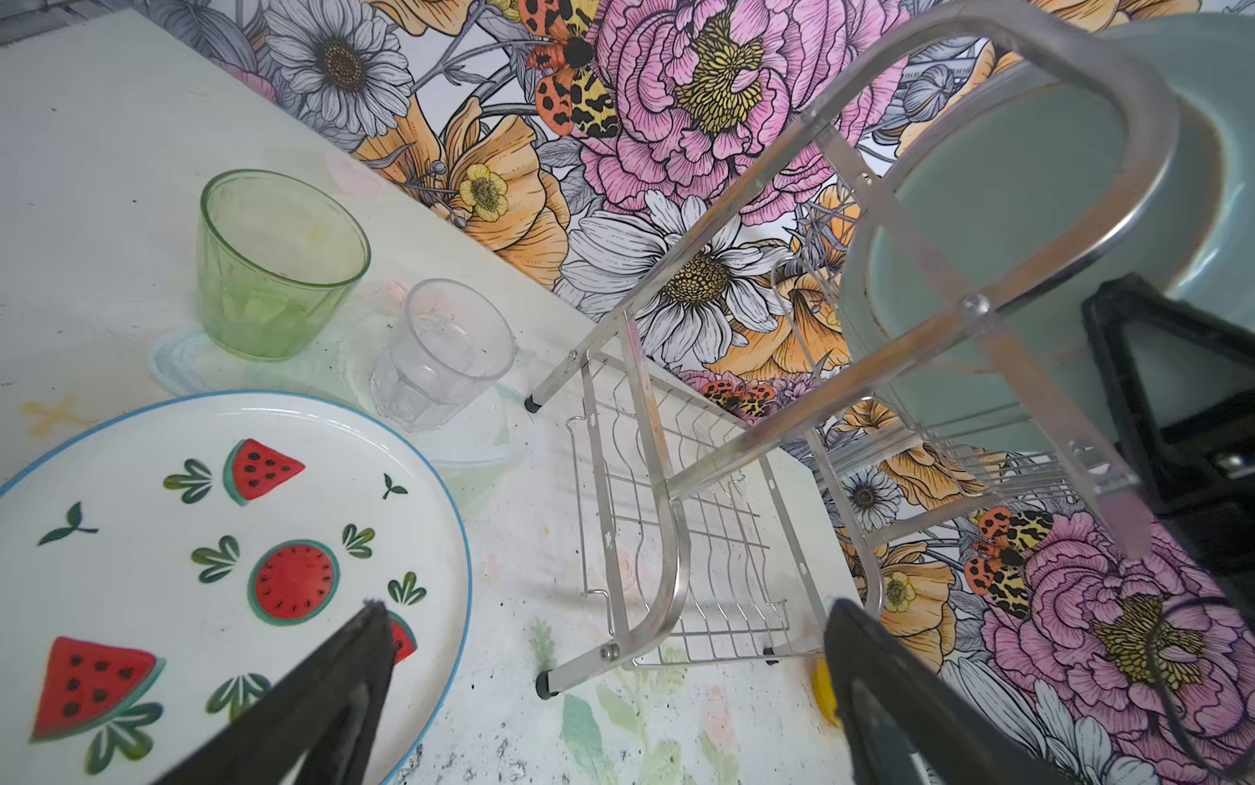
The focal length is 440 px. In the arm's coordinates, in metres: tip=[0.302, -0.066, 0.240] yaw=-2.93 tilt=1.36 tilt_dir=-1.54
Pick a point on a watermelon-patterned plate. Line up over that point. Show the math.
Watermelon-patterned plate: at (202, 535)
Where the gripper would land: (291, 778)
Gap right in the image ~ -0.085 m
Gap up in the image ~ 0.079 m
Image right, in the arm's axes = (cos(yaw), sin(yaw)) = (cos(-2.93), sin(-2.93)) = (-0.978, -0.210)
Image up, in the arm's axes = (-sin(yaw), cos(yaw)) = (0.210, -0.978)
Move = gap right * image right + gap up * image up = -0.085 * (-0.978, -0.210) + 0.079 * (0.210, -0.978) = (0.100, -0.059) m
Goal = tip + move = (0.302, -0.066) + (0.100, -0.059) = (0.402, -0.125) m
Length of the move = sqrt(0.100**2 + (-0.059)**2) = 0.116 m
Already lined up (within 0.02 m)? 0.116 >= 0.02, so no
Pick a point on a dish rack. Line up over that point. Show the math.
Dish rack: at (682, 488)
Where the gripper would land: (291, 778)
Gap right in the image ~ 0.114 m
Gap up in the image ~ 0.119 m
Image right, in the arm's axes = (cos(yaw), sin(yaw)) = (cos(-2.93), sin(-2.93)) = (-0.978, -0.210)
Image up, in the arm's axes = (-sin(yaw), cos(yaw)) = (0.210, -0.978)
Move = gap right * image right + gap up * image up = 0.114 * (-0.978, -0.210) + 0.119 * (0.210, -0.978) = (-0.087, -0.140) m
Goal = tip + move = (0.302, -0.066) + (-0.087, -0.140) = (0.215, -0.206) m
Length of the move = sqrt((-0.087)**2 + (-0.140)**2) = 0.165 m
Already lined up (within 0.02 m)? 0.165 >= 0.02, so no
